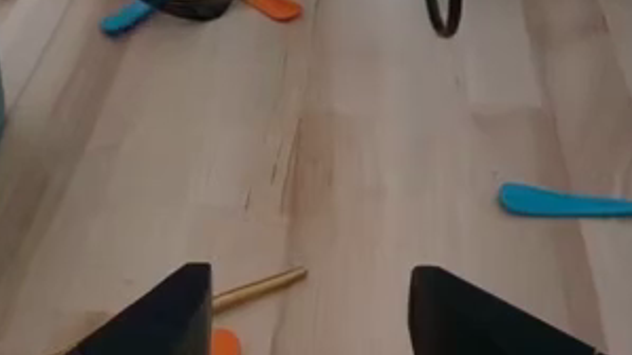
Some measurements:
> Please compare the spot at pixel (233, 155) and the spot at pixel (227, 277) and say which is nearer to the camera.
the spot at pixel (227, 277)
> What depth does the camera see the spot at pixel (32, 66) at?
40 centimetres
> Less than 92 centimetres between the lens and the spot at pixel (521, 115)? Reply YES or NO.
YES
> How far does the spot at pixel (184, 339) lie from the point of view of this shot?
8 centimetres
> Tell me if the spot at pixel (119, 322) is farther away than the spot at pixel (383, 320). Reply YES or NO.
NO
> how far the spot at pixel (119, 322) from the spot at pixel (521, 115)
34 centimetres
